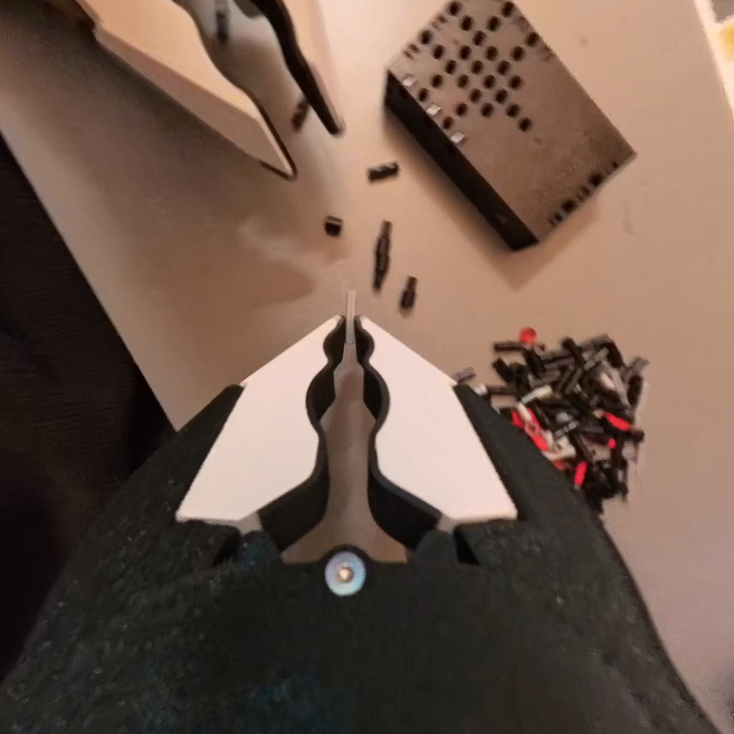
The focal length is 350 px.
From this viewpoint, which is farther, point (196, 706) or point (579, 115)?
point (579, 115)

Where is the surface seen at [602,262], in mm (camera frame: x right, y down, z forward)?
(125, -57, 188)

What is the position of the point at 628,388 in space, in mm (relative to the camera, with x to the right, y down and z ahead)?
(144, 11, 198)

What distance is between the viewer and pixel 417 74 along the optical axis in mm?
147

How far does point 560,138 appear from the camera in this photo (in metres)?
0.153

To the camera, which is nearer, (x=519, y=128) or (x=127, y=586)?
(x=127, y=586)

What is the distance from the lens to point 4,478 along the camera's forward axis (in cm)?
16.5

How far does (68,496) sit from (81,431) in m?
0.038

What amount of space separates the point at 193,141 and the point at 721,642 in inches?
16.52

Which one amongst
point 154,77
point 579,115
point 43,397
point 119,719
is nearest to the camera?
point 119,719

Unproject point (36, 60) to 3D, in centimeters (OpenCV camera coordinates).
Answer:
(-16.4, -15.2, 16.1)

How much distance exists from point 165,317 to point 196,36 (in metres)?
0.127

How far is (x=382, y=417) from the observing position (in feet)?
0.310

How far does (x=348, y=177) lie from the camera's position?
17.6 centimetres

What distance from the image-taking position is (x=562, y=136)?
0.503 feet

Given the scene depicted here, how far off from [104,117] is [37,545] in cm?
22.6

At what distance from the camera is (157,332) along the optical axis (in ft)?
0.609

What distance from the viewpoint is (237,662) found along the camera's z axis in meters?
0.044

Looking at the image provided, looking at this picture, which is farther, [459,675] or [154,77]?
[154,77]

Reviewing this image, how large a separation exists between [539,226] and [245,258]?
14.5 cm

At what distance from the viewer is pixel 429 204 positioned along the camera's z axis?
0.180 m

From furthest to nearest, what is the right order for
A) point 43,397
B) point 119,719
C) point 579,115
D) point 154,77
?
point 43,397 > point 579,115 > point 154,77 > point 119,719

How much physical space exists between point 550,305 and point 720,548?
18.0cm
